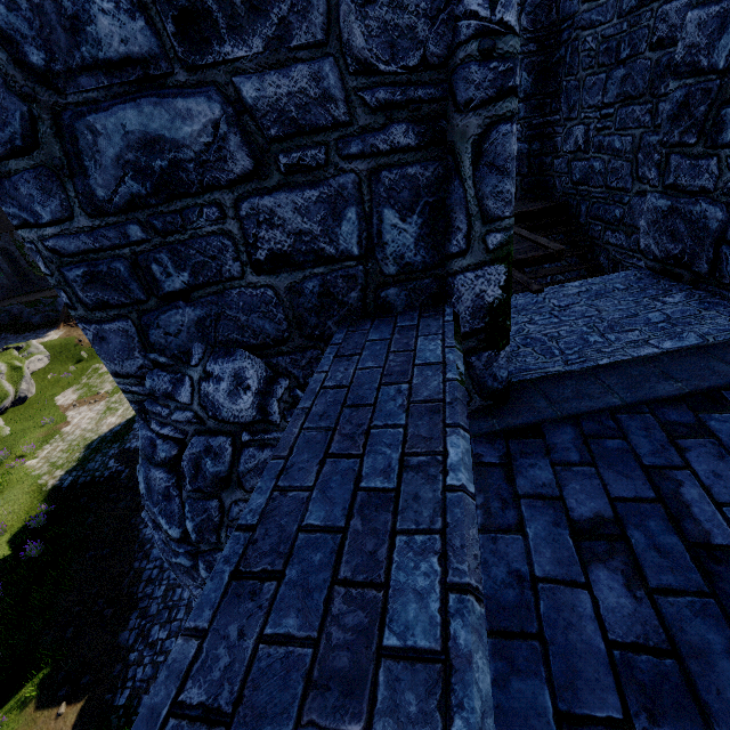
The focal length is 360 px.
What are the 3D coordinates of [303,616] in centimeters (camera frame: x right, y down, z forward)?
(-20, 81, 117)

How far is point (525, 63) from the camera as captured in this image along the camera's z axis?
28.6 ft

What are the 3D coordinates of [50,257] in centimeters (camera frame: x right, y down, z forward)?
(-225, -77, 262)

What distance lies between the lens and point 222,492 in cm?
319

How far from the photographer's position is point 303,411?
2.10 metres

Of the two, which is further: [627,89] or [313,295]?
[627,89]

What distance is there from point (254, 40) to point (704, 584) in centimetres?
385

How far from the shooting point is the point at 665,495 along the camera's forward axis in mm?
2373

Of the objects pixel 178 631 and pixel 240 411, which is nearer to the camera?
pixel 240 411

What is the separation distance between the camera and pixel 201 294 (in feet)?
9.20

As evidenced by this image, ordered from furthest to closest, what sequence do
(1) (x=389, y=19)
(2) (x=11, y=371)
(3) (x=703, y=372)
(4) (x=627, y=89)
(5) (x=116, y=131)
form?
1. (2) (x=11, y=371)
2. (4) (x=627, y=89)
3. (3) (x=703, y=372)
4. (5) (x=116, y=131)
5. (1) (x=389, y=19)

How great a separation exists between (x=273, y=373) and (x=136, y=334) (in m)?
1.11

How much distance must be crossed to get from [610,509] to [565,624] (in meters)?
0.84

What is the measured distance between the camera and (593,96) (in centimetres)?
757

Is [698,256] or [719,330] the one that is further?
[698,256]

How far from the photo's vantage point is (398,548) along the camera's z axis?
131 centimetres

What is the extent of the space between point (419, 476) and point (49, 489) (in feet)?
74.6

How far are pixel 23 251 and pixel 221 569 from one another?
51.5 metres

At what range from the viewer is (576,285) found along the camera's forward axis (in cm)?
507

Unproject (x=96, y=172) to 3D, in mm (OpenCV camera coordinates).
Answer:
(-1725, -1234, 2344)

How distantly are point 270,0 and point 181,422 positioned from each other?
2.87m

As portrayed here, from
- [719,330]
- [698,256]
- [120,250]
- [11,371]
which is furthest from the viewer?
[11,371]

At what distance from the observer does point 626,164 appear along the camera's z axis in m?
7.07
